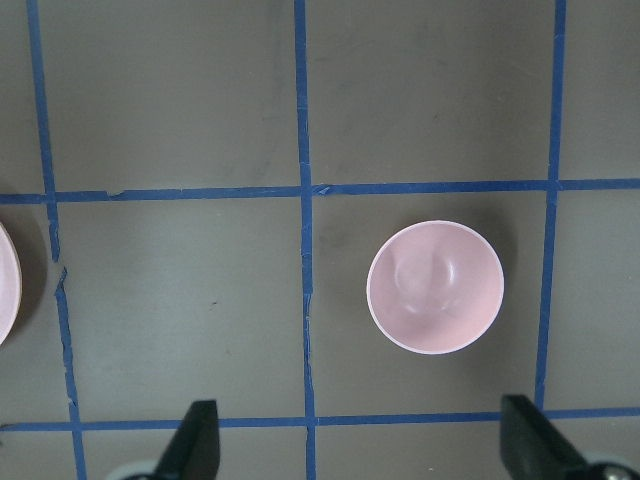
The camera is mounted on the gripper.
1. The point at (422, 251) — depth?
17.4 inches
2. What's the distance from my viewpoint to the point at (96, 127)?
16.7 inches
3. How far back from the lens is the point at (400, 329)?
16.5 inches
